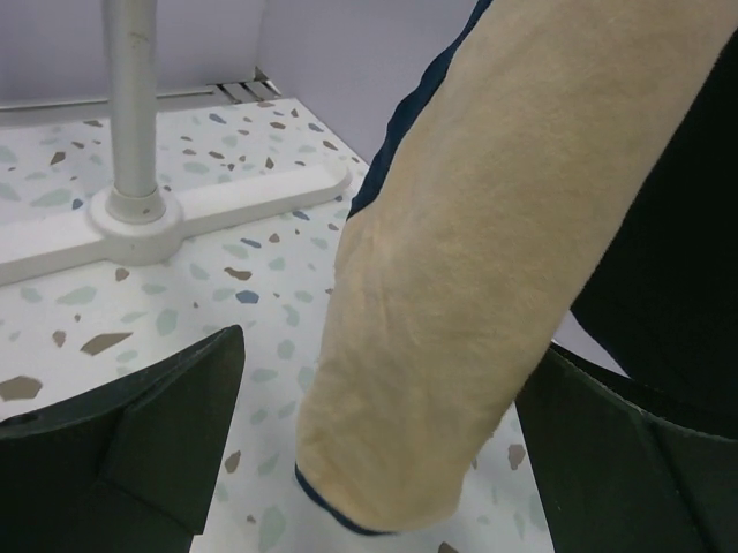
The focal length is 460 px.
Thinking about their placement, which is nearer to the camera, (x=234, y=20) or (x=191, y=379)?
(x=191, y=379)

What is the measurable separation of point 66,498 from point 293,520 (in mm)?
194

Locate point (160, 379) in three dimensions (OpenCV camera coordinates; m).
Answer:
(-0.047, 0.021, 0.097)

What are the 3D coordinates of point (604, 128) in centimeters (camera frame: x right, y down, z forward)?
(4.2, -2.9, 8.4)

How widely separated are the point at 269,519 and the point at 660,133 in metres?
0.236

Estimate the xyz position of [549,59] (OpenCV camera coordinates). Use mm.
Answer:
(32, -42, 84)

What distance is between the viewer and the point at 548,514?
0.373ft

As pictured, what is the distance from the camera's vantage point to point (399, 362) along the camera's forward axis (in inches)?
4.34

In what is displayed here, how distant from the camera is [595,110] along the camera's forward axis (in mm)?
83

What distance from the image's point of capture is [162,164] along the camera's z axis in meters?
0.377

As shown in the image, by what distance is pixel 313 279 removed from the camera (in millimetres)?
349

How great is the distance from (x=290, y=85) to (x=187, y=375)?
19.61 inches

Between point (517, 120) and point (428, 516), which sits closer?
point (517, 120)

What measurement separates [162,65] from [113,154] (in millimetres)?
272

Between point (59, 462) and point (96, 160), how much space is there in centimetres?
36.1

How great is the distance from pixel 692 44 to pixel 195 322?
28.1cm

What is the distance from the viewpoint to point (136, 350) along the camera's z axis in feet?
0.872

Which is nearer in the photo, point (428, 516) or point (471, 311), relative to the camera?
point (471, 311)

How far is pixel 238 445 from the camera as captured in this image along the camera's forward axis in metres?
0.250

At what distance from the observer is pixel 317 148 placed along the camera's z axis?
0.469 meters

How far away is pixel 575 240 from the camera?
3.65 inches

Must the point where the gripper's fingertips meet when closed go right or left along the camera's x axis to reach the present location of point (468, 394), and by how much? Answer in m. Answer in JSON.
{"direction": "right", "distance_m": 0.023}

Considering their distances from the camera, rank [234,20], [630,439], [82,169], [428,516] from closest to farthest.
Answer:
1. [630,439]
2. [428,516]
3. [82,169]
4. [234,20]

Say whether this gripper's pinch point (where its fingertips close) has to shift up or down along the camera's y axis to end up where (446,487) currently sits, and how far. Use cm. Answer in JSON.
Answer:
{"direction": "down", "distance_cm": 3.8}

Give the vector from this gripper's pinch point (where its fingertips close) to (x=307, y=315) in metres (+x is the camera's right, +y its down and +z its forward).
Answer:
(-0.049, 0.005, 0.175)

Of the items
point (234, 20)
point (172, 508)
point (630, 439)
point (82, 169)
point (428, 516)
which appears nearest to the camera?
point (630, 439)

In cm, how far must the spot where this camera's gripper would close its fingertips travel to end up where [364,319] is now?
3.6
